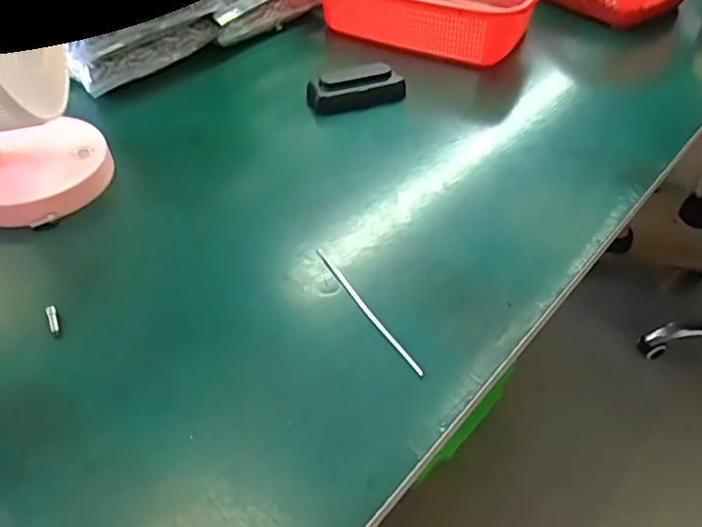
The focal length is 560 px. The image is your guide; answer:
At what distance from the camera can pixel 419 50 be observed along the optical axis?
717mm

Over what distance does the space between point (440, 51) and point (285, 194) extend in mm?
266

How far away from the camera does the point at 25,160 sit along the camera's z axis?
20.52 inches

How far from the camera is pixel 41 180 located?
1.694ft

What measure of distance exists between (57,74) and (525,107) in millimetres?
748

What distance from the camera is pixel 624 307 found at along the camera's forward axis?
147.5 cm

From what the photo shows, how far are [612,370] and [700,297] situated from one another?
32.8cm

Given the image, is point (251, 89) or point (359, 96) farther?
point (251, 89)

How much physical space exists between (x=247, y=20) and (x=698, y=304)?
127.2 centimetres

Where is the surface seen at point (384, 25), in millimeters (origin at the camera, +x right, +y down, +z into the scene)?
(43, -290, 713)

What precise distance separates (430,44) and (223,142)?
286mm

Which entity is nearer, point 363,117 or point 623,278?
point 363,117

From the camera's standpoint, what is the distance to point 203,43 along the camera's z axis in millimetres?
691

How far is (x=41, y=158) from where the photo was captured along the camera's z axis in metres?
0.525

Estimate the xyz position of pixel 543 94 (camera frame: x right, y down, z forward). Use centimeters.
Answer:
(32.1, -27.9, 94.8)

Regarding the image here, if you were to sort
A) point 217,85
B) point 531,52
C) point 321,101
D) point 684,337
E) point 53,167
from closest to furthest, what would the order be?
point 53,167 → point 321,101 → point 217,85 → point 531,52 → point 684,337

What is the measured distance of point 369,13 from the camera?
711mm

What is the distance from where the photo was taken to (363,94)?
0.621 meters

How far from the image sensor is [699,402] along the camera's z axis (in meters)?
1.226

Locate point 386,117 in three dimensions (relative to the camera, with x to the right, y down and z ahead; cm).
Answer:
(4.1, -16.2, 64.3)

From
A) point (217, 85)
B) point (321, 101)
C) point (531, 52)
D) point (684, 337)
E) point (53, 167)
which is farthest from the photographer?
point (684, 337)

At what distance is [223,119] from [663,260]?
3.761 feet

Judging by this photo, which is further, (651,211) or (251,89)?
(651,211)
